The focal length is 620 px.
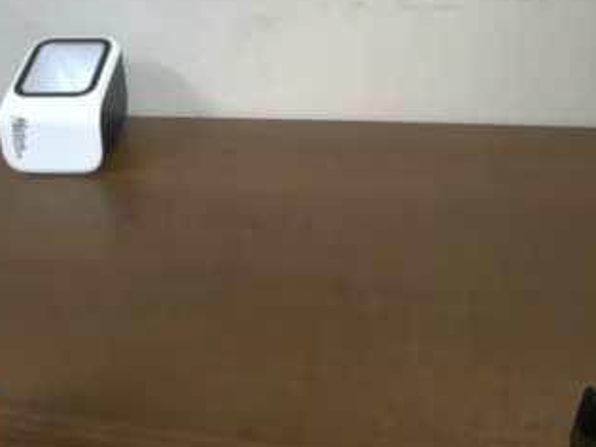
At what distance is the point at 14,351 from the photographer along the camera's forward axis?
13.66 inches

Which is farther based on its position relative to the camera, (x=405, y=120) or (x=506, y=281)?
(x=405, y=120)

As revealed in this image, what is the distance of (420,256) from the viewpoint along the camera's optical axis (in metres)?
0.425

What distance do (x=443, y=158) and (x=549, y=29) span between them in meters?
0.157

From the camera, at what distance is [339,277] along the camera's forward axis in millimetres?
404

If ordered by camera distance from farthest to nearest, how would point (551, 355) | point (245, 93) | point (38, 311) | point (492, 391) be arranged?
1. point (245, 93)
2. point (38, 311)
3. point (551, 355)
4. point (492, 391)

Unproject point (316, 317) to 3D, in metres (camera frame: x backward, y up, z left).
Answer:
(-0.371, -0.055, -0.011)

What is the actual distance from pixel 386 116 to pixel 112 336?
1.224ft

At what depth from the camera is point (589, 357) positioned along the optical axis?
1.129ft

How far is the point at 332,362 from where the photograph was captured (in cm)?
33.9

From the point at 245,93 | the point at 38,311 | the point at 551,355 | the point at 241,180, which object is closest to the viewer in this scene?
the point at 551,355

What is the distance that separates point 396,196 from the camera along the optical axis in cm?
49.4

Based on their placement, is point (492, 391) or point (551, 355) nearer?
point (492, 391)

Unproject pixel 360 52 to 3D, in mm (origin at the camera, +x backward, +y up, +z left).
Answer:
(-586, 165, -60)

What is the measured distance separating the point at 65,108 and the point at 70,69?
0.175 feet

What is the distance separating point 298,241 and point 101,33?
323mm

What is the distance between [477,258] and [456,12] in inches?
10.14

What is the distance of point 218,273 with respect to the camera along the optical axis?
40.9 centimetres

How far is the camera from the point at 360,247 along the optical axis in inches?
17.08

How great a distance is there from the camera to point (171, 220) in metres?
0.465

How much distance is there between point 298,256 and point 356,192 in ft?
0.332

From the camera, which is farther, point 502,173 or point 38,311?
point 502,173

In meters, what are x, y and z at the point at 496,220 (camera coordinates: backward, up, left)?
(-0.462, 0.003, -0.148)
